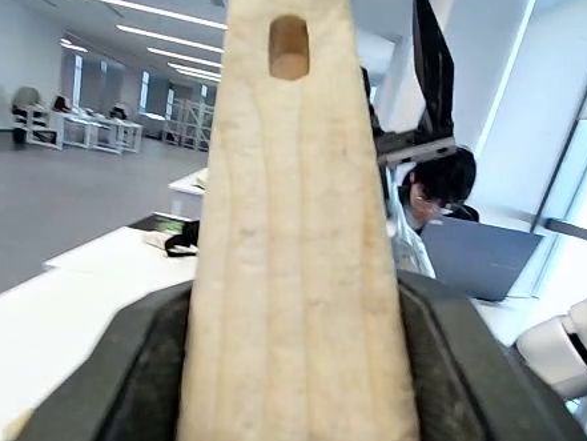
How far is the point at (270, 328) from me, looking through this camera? 71 millimetres
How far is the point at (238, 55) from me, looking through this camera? 104 millimetres
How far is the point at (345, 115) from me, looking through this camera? 97 millimetres
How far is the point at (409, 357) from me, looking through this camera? 71 millimetres
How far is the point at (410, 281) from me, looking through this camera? 78 millimetres
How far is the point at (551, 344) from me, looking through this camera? 376 millimetres
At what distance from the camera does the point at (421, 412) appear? 66 millimetres
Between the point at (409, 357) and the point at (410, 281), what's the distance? 15 millimetres
